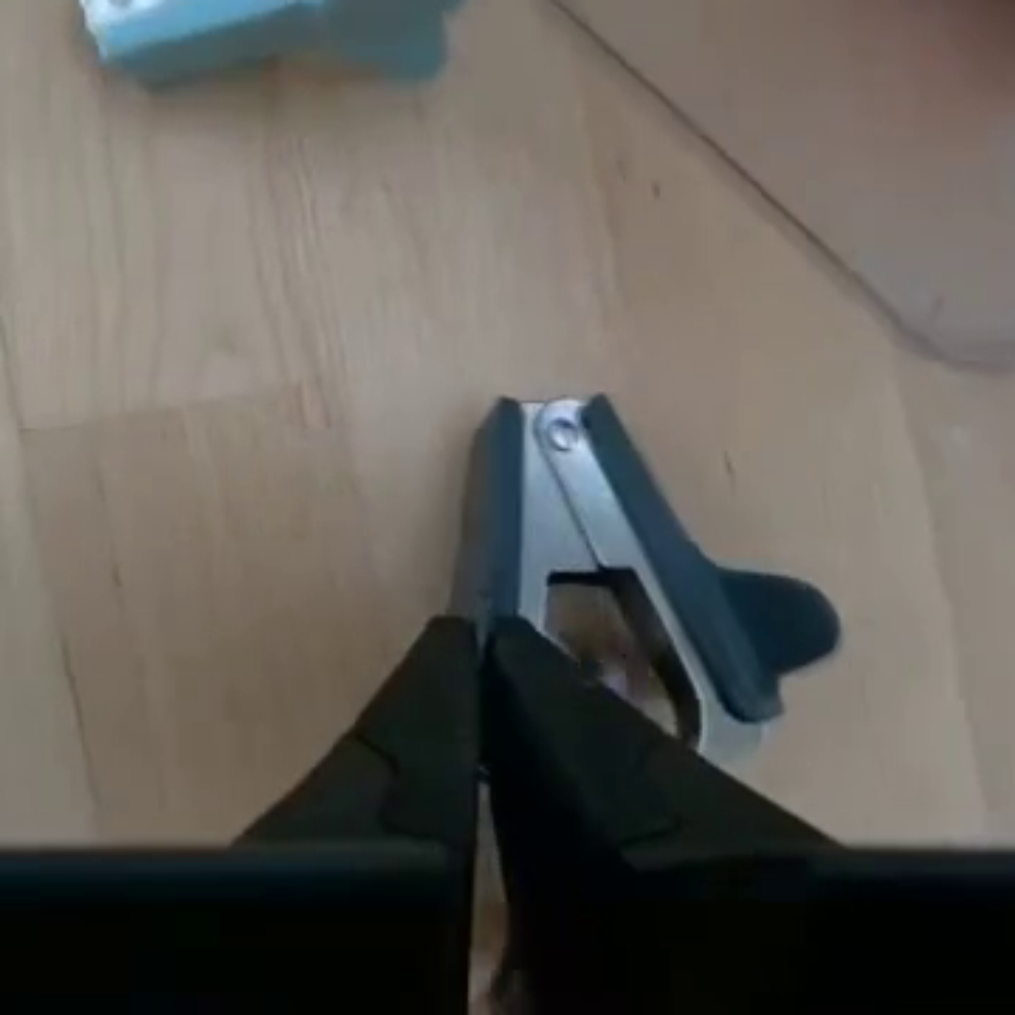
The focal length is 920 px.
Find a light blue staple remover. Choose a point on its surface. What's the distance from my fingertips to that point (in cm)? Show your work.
Where the fingertips would meet: at (485, 665), depth ~ 10.9 cm
Light blue staple remover: at (170, 40), depth ~ 13.1 cm
Forward = object depth - fingertip depth = 13.1 - 10.9 = 2.2 cm
Right of the fingertips ~ -4.3 cm
Down from the fingertips ~ -8.6 cm
Straight-line distance = sqrt(forward**2 + right**2 + down**2) = sqrt(2.2**2 + (-4.3)**2 + (-8.6)**2) = 9.9 cm
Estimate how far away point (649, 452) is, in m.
0.15
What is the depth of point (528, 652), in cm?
9.4
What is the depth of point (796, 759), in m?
0.15
